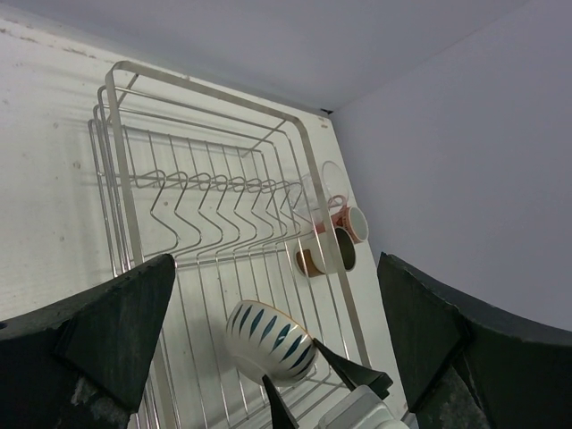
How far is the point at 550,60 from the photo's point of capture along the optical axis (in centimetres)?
66.8

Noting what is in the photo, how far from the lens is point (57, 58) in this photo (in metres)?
0.384

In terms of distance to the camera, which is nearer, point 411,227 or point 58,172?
point 58,172

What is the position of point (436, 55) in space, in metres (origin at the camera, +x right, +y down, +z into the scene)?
(0.331, -0.368, 0.788)

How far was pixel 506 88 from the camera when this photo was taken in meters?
0.712

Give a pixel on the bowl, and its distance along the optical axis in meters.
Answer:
[266, 338], 0.342 meters

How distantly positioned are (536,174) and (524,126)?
0.101 m

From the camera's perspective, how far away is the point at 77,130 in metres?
0.378

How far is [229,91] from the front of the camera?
604mm

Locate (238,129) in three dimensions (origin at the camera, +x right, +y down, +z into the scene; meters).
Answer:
(-0.091, -0.150, 0.591)

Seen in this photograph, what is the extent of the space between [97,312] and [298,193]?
579 millimetres

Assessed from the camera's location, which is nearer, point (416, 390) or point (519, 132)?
point (416, 390)

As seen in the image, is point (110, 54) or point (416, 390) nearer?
point (416, 390)

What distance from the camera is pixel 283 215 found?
623 mm

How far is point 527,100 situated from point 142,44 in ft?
2.348

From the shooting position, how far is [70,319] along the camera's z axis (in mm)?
78

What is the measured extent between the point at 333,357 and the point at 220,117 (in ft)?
1.334

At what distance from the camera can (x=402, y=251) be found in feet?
2.810
